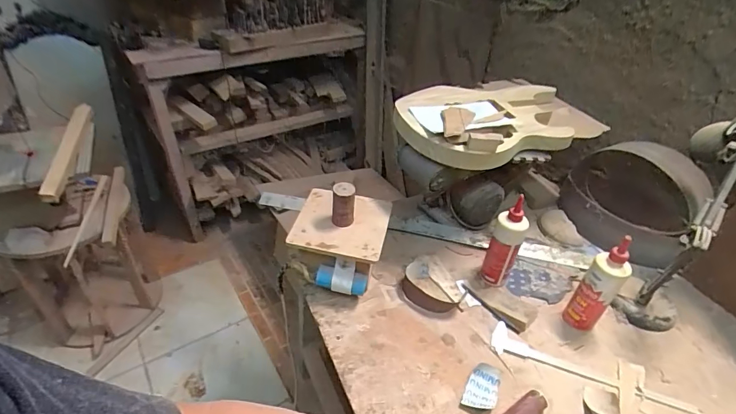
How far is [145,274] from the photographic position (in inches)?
68.63

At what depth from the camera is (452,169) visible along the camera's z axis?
88.4 centimetres

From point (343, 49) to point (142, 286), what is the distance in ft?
4.284

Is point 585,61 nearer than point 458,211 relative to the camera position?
No

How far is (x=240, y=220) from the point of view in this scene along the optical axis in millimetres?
2058

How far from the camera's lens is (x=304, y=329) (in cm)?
131.8

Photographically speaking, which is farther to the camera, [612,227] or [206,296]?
[206,296]

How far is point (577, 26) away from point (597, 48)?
111 mm

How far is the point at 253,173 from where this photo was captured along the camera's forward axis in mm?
1929

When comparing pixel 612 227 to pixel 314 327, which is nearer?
pixel 612 227

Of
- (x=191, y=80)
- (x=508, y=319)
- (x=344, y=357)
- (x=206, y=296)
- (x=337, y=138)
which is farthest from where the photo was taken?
(x=337, y=138)

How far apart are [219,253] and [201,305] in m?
0.290

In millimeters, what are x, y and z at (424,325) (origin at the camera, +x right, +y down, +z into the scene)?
(120, 253, 860)

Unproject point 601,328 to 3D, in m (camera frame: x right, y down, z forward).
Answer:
(0.513, 0.268, 0.883)

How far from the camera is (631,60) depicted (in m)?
1.073

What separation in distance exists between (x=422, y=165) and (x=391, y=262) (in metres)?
0.260

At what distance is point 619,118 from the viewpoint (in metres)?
1.211

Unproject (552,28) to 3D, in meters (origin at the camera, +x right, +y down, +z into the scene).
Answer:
(0.563, -0.543, 1.227)

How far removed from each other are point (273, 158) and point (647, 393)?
5.427ft

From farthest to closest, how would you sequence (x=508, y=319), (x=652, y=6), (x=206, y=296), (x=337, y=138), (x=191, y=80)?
(x=337, y=138), (x=206, y=296), (x=191, y=80), (x=652, y=6), (x=508, y=319)

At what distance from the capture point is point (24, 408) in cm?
22.4

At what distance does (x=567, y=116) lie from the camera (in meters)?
1.064

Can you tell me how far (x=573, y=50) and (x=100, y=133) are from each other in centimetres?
180.3
